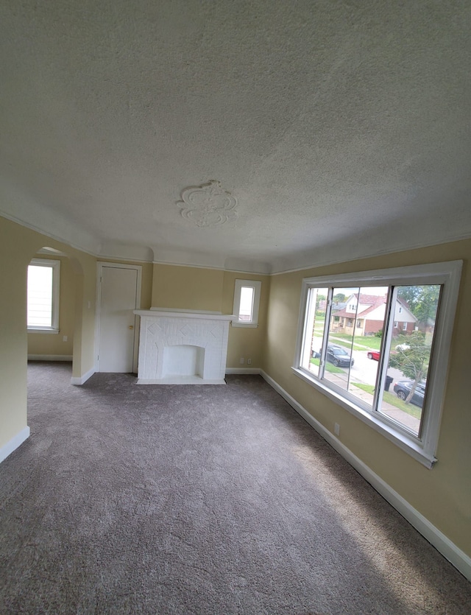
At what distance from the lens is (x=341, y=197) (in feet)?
5.56

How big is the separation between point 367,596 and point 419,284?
2.11 metres

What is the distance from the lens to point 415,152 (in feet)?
3.73

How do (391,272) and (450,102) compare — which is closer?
(450,102)

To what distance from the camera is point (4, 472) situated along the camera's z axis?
1.97 m

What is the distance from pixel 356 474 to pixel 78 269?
14.7 ft

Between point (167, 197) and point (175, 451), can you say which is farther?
point (175, 451)

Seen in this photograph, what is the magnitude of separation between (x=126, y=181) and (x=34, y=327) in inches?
183

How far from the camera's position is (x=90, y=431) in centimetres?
263

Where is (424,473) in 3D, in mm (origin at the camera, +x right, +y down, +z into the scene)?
(1435, 1264, 1771)

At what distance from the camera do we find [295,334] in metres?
3.81

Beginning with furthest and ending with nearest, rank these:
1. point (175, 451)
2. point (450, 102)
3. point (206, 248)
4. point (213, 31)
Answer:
point (206, 248)
point (175, 451)
point (450, 102)
point (213, 31)

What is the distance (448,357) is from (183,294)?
389cm

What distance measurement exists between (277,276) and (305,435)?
2.87m

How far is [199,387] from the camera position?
4.23 m

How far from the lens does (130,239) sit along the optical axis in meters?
3.70

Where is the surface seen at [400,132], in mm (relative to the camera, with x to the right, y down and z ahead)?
(724, -768, 1021)

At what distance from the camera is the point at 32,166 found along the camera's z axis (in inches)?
62.5

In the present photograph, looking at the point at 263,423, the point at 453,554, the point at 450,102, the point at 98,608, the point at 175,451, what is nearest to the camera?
the point at 450,102

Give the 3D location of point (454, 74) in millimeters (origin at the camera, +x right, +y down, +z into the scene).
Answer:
(712, -759, 758)

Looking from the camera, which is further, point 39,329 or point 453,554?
point 39,329

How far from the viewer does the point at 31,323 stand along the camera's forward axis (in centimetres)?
474

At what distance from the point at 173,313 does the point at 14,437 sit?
251 centimetres
